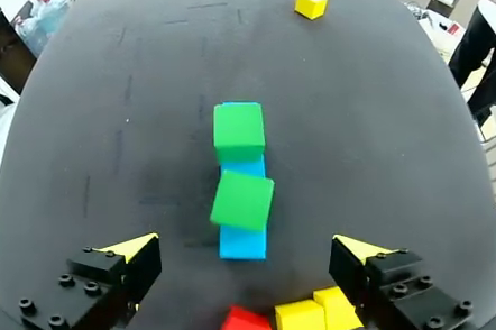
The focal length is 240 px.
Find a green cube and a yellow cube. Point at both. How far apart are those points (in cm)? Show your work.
Green cube: pixel (241, 202), depth ≈ 12.8 cm
Yellow cube: pixel (299, 320), depth ≈ 12.6 cm
Offset in the image plane ≈ 9.3 cm
Depth offset = 12.8 - 12.6 = 0.2 cm
Distance = √(offset in the image plane² + depth offset²) = √(9.3² + 0.2²) = 9.3 cm
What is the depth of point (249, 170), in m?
0.17
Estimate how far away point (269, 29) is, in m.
0.27
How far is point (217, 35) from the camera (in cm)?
26.2
